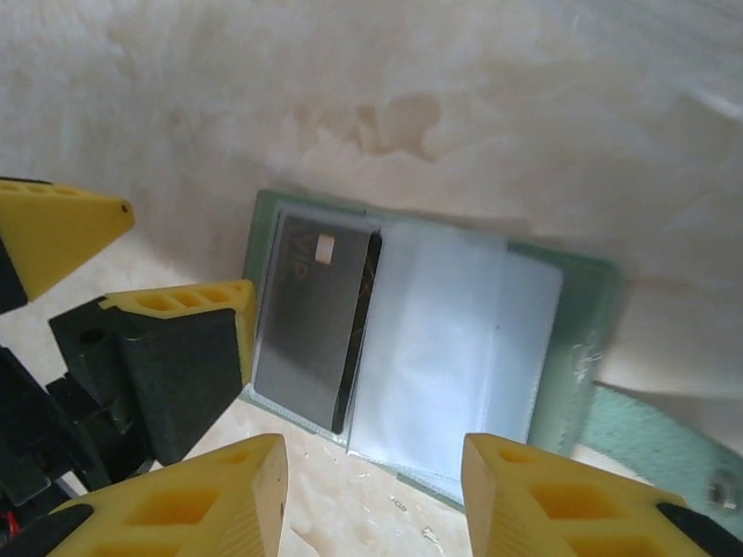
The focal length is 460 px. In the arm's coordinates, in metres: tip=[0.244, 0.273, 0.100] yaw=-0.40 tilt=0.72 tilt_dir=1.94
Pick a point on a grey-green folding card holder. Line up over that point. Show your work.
Grey-green folding card holder: pixel (576, 411)
Where the gripper would land: (497, 387)
Offset right in the picture ≈ 0.026 m
Offset up in the picture ≈ -0.006 m
Picture right, in the arm's axes = (cos(yaw), sin(yaw)) = (cos(-0.40), sin(-0.40)) = (0.921, -0.389)
Picture up, in the arm's axes = (-sin(yaw), cos(yaw)) = (0.389, 0.921)
Move = offset right * picture right + offset up * picture up = 0.026 * (0.921, -0.389) + (-0.006) * (0.389, 0.921) = (0.022, -0.016) m
New position = tip + move = (0.244, 0.273) + (0.022, -0.016) = (0.266, 0.257) m
Distance to move = sqrt(0.022^2 + (-0.016)^2) = 0.027 m
Lined up before the move (within 0.02 m)? 0.027 >= 0.02, so no
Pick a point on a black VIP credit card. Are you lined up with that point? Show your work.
Black VIP credit card: pixel (323, 261)
Where the gripper would land: (497, 387)
Offset right in the picture ≈ -0.071 m
Offset up in the picture ≈ 0.049 m
Picture right, in the arm's axes = (cos(yaw), sin(yaw)) = (cos(-0.40), sin(-0.40)) = (0.921, -0.389)
Picture up, in the arm's axes = (-sin(yaw), cos(yaw)) = (0.389, 0.921)
Move = offset right * picture right + offset up * picture up = -0.071 * (0.921, -0.389) + 0.049 * (0.389, 0.921) = (-0.046, 0.073) m
New position = tip + move = (0.244, 0.273) + (-0.046, 0.073) = (0.198, 0.346) m
Distance to move = sqrt((-0.046)^2 + 0.073^2) = 0.086 m
Lined up (within 0.02 m)? 0.086 >= 0.02, so no
